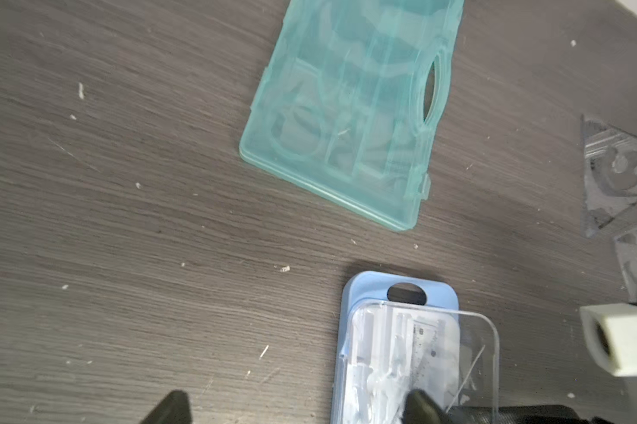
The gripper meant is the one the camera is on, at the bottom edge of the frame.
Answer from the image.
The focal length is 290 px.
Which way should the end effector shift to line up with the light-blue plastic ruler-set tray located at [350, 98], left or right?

Right.

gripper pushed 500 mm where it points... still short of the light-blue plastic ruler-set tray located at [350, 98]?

No.

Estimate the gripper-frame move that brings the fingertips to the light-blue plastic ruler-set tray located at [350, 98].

54 mm to the right, 82 mm up and 212 mm forward.

